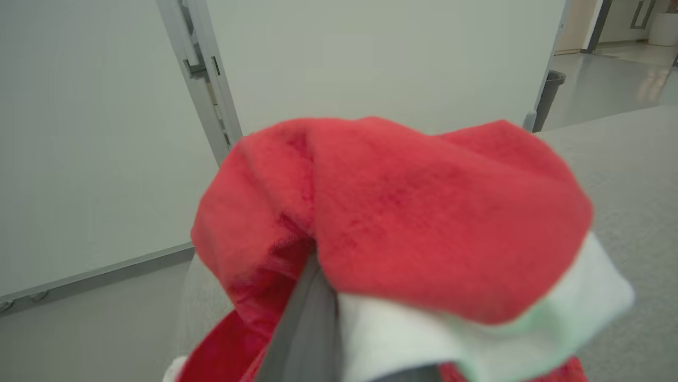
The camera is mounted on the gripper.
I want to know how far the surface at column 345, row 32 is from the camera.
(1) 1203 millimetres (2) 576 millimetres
(2)
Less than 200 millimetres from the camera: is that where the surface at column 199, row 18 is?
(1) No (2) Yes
(1)
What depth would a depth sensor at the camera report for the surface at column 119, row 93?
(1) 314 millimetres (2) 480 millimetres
(2)
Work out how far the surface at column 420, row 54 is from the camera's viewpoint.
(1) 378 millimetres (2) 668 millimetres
(2)
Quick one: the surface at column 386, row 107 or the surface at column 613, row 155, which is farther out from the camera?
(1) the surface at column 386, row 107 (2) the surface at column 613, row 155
(1)
